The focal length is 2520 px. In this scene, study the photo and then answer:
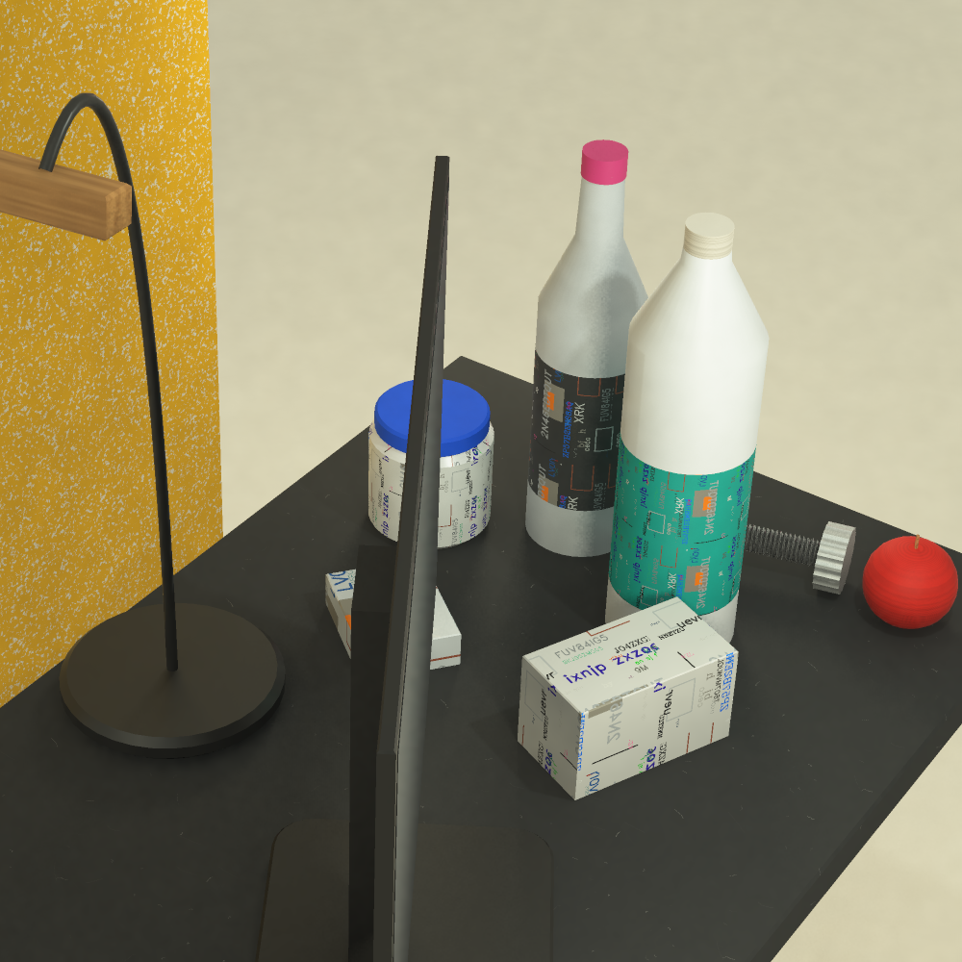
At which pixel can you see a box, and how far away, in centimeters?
[626, 696], 154.2 centimeters

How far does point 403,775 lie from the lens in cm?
111.1

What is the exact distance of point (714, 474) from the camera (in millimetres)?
1592

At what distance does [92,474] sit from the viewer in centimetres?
206.9

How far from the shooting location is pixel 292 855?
1505mm

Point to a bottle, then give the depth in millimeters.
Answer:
(583,367), 1682 millimeters

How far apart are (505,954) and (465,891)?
0.055m

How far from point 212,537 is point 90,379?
283mm

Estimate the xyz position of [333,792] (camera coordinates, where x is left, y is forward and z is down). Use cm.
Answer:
(9.2, 156.6, 19.3)

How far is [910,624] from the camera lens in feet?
5.571

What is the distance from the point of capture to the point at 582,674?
155.6 cm

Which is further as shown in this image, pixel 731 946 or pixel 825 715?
pixel 825 715

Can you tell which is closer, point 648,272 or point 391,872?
point 391,872

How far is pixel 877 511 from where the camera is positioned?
2.888m

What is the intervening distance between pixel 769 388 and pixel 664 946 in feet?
5.528

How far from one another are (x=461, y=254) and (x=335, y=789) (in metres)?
1.828

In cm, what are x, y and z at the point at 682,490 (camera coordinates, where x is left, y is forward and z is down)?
(-12.8, 159.7, 0.6)

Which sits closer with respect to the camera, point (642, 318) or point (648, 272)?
point (642, 318)

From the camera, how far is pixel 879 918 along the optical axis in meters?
2.357
